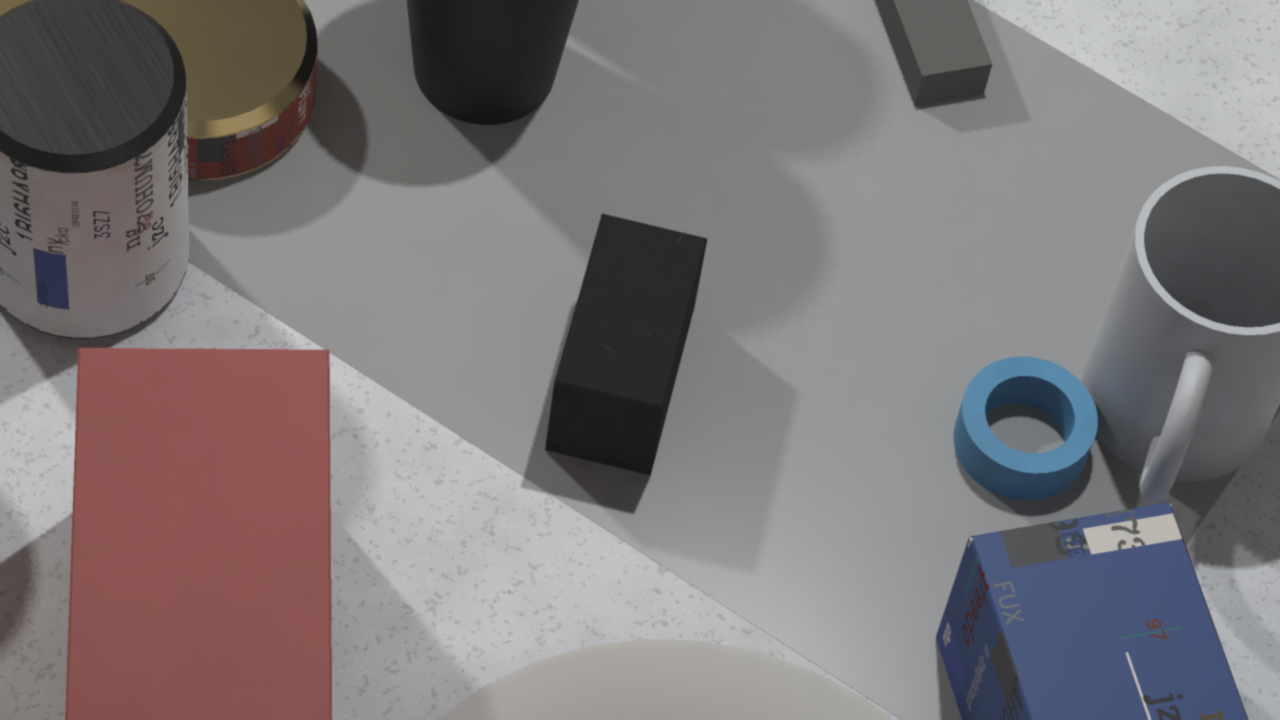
the roll of tape @ x=1038, y=393 broader than 0.3 feet
True or false?
Answer: false
the box @ x=625, y=344 broader than 0.3 feet
True or false?
Answer: false
Quick question, how long is the box @ x=625, y=344? In feet, please. Leave out the unit.
Answer: 0.3
how far away is the roll of tape @ x=1038, y=393 from the can @ x=90, y=167
In feet, please. Leave out the unit.
Answer: 1.1
